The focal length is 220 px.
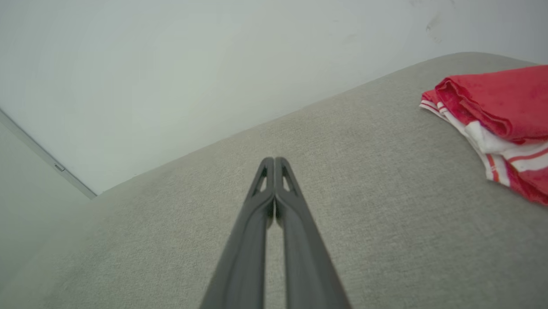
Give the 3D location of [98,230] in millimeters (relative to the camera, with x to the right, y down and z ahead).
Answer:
(-352, 152, 416)

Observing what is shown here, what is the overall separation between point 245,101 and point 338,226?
54.1cm

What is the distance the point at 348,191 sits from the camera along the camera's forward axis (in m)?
0.236

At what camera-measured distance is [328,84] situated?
628 millimetres

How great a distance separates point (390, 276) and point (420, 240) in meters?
0.040

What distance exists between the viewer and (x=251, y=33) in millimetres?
569

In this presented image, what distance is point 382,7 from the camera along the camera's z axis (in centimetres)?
51.9

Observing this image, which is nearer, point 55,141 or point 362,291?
point 362,291

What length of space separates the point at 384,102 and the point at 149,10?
2.058 feet

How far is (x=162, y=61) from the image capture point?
624mm

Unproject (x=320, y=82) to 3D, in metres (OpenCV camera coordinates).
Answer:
(0.135, -0.212, 0.627)

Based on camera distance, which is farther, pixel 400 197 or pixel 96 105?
pixel 96 105

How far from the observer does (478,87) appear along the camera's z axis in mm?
221

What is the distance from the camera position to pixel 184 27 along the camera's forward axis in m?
0.571

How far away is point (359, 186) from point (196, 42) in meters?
0.586

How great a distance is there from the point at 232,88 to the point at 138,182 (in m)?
0.372

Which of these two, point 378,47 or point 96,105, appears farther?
point 96,105

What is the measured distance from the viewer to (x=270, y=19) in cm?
54.8

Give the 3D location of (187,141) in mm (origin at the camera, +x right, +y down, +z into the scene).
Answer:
(-312, -47, 770)

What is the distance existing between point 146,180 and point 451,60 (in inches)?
28.10

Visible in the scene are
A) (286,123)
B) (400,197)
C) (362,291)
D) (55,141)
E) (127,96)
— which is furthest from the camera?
(55,141)

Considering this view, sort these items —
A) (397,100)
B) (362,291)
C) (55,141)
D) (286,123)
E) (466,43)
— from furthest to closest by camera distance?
(55,141) → (466,43) → (286,123) → (397,100) → (362,291)

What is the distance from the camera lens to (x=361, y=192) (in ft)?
0.751
